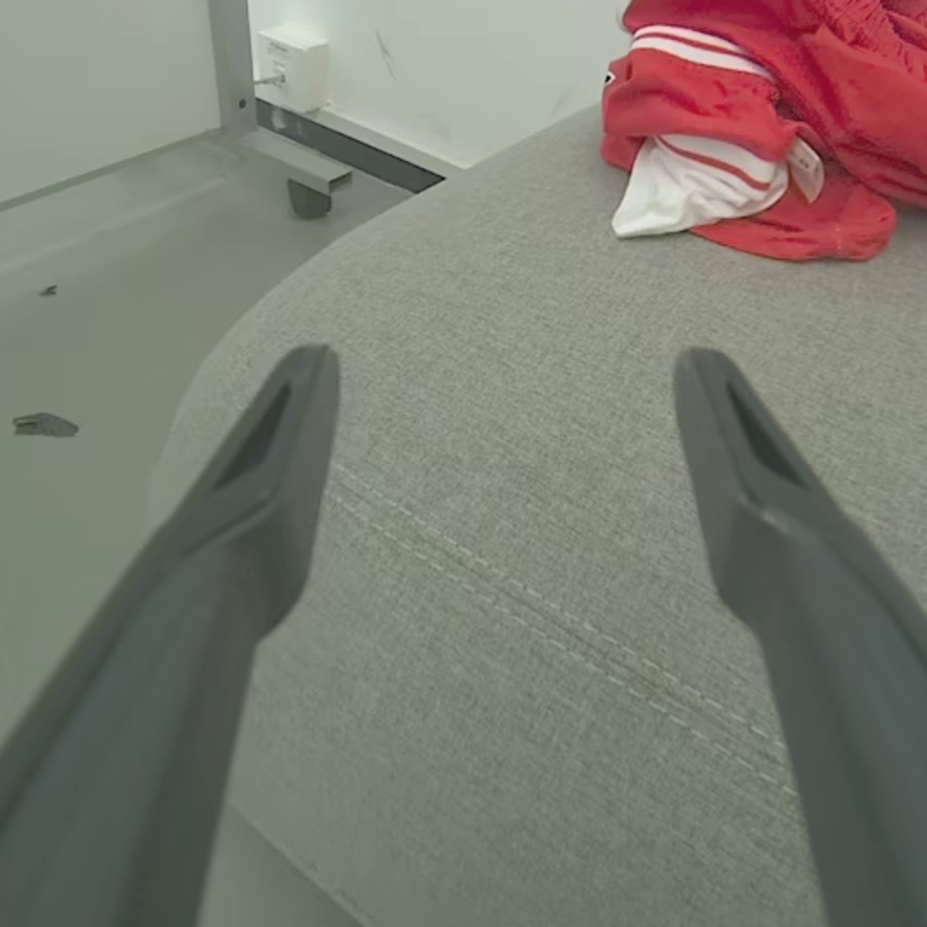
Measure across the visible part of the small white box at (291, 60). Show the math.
Real span ≈ 10.8 cm
Opposite edges: (291, 25), (291, 110)
Span in pixels = 110 - 25 = 85 px
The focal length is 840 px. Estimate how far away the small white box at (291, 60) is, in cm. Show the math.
Depth = focal length * real span / span in pixels = 840 * 10.8 / 85 = 106.7 cm
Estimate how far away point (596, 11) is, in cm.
86.2
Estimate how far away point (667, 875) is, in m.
0.23
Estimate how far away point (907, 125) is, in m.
0.33
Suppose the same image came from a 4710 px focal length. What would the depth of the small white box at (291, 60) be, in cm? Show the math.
Depth = focal length * real span / span in pixels = 4710 * 10.8 / 85 = 598.4 cm
